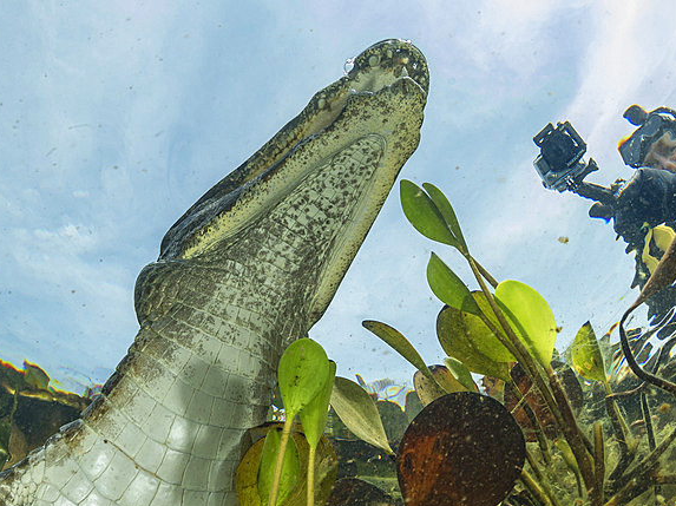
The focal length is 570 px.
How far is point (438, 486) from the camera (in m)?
0.474
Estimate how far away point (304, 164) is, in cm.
64.7
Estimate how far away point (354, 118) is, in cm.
63.1
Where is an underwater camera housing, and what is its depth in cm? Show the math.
Location: (570, 168)
Edge pixels: (542, 129), (609, 217)
Span in pixels = sqrt((609 - 542)^2 + (217 - 129)^2) = 111 px
Physical span: about 21.0 cm
Depth = focal length * physical span / span in pixels = 570 * 21.0 / 111 = 107.8 cm
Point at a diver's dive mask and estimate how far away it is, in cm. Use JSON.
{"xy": [656, 131], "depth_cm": 115.0}
